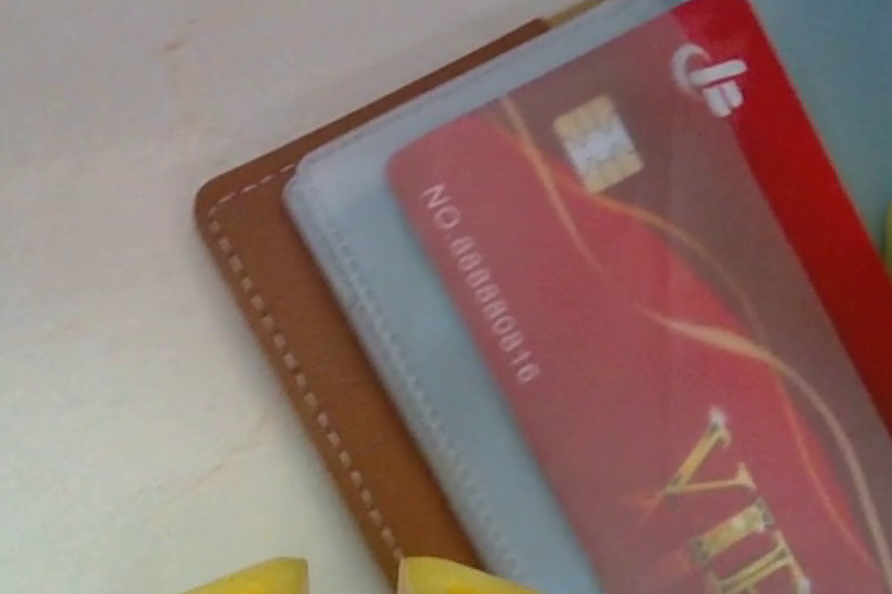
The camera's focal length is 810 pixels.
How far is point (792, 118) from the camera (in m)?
0.107
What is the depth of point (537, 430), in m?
0.102
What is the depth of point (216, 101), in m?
0.115
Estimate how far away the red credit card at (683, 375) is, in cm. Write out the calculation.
Actual size: about 5.2 cm
Opposite edges: (535, 452), (885, 272)
Apparent size = sqrt((885 - 535)^2 + (452 - 272)^2) = 394 px
Distance = focal length * actual size / apparent size = 810 * 5.2 / 394 = 10.7 cm
